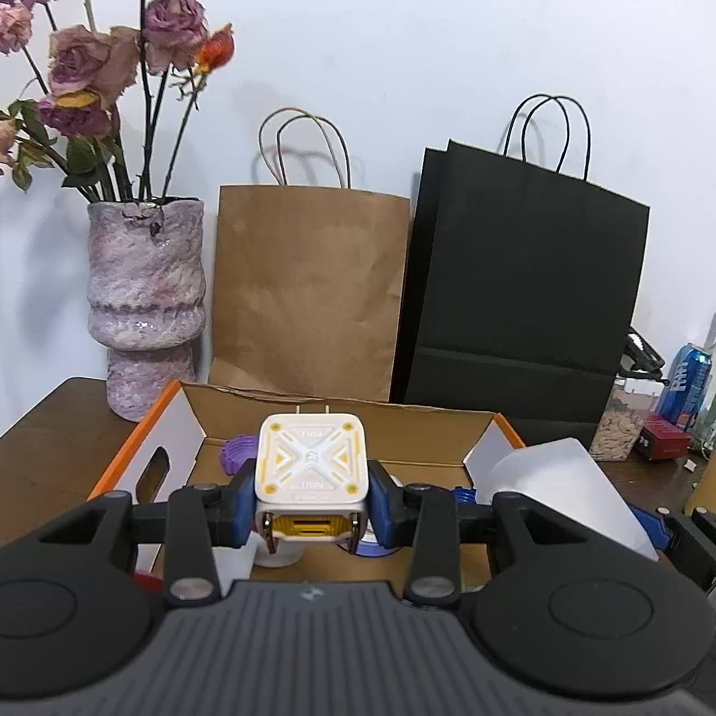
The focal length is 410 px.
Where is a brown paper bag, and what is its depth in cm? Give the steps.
Location: (311, 292)
Edges: (216, 244), (404, 260)
Span in pixels = √((404 − 216)² + (260 − 244)²) = 189 px
Real span ≈ 20.1 cm
Distance = focal length × real span / span in pixels = 410 × 20.1 / 189 = 43.6 cm
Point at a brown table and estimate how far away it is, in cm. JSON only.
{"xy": [41, 441], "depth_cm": 36.7}
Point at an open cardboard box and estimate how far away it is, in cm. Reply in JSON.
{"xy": [417, 438], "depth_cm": 40.3}
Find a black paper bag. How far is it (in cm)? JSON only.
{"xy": [526, 297], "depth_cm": 36.0}
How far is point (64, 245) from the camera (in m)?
0.47
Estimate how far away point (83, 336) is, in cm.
51.5
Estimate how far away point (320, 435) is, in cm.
14.2
